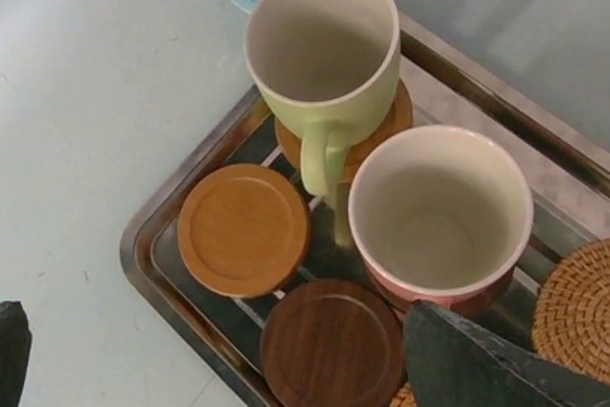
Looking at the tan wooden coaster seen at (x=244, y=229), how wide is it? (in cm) Just about 9.1cm.
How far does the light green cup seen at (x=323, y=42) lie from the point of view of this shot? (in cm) The camera is 37.7cm from the light green cup seen at (x=323, y=42).
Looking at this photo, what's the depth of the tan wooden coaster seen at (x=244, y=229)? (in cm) 43.2cm.
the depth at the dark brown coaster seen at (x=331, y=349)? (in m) 0.400m, roughly.
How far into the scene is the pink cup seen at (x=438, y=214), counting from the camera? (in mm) Around 394mm.
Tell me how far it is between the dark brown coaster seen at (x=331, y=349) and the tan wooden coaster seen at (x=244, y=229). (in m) Roughly 0.097m.
